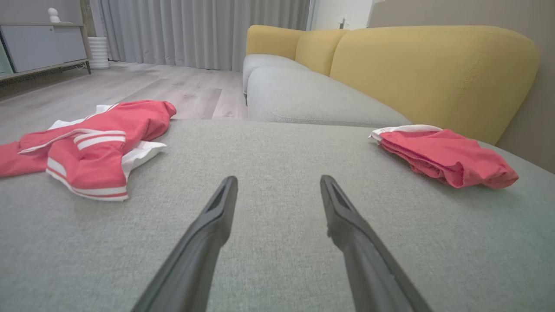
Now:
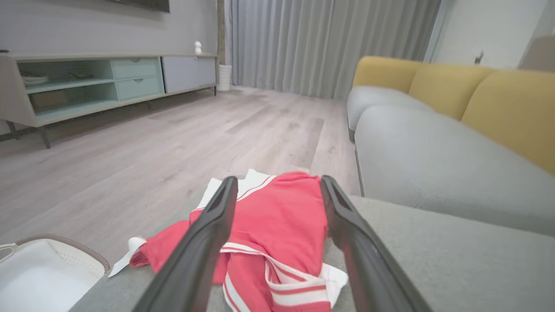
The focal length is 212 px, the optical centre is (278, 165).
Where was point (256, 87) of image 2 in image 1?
[143, 63]
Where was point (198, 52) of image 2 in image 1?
[55, 20]
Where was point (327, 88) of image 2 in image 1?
[224, 60]
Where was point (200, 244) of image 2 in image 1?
on the gripper
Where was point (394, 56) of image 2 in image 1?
[280, 27]
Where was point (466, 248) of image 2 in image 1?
[277, 128]
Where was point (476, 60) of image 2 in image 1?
[340, 26]
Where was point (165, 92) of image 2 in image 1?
[15, 72]
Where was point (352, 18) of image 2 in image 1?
out of view
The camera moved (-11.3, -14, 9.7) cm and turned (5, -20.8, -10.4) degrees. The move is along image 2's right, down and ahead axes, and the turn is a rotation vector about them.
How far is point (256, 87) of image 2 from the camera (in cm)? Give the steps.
Match in image 1: (143, 63)
Lens distortion: small
With the camera's turn undone = (143, 63) rotated by (-5, 20.8, 10.4) degrees = (252, 83)
Disparity in x = 252 - 256 = -4 px, too small to triangulate
Depth by eye: about 378.3 cm
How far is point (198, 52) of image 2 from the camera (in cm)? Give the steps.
Match in image 1: (55, 20)
Lens distortion: too large to triangulate
Depth by eye: about 262.1 cm
